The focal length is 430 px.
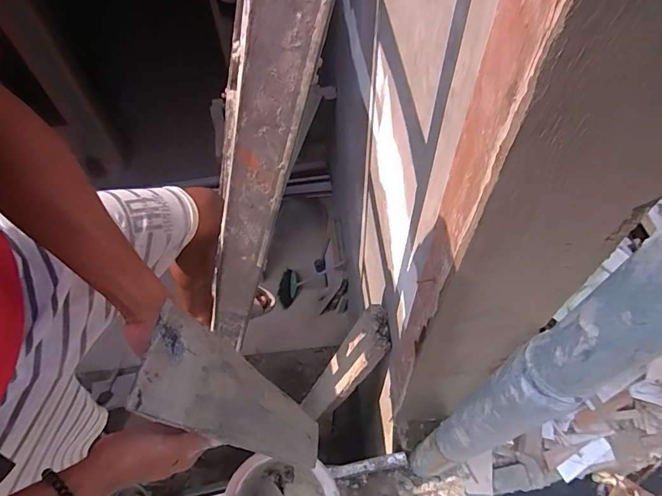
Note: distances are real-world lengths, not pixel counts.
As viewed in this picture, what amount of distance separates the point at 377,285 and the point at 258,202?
98.8 centimetres

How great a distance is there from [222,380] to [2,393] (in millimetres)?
261

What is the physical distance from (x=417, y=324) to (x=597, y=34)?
50.6cm

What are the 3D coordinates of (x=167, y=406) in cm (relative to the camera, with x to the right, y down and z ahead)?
(-14.4, 13.9, 37.1)

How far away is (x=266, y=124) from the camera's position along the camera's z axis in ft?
1.579

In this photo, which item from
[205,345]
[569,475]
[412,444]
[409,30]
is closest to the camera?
[205,345]

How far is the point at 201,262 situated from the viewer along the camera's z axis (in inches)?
31.53

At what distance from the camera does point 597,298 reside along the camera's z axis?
0.306 meters

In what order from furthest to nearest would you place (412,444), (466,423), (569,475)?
(569,475) > (412,444) > (466,423)

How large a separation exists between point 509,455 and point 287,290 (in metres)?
1.638

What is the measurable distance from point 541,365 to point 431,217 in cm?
27.6

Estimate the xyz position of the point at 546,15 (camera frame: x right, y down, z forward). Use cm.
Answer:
(12.7, -13.7, 25.2)

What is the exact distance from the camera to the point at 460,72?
435 mm

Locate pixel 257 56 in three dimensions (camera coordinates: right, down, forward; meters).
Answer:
(-0.072, -0.188, 0.418)

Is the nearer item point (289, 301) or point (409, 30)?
point (409, 30)

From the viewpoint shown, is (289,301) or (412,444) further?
(289,301)

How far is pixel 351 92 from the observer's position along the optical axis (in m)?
2.016

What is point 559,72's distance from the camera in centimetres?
26.2

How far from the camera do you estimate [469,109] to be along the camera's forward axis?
0.407 metres

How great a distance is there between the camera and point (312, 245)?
9.763 feet

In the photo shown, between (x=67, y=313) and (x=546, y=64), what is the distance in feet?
1.884

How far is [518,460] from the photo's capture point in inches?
91.00

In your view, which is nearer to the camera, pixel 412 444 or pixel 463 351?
pixel 463 351
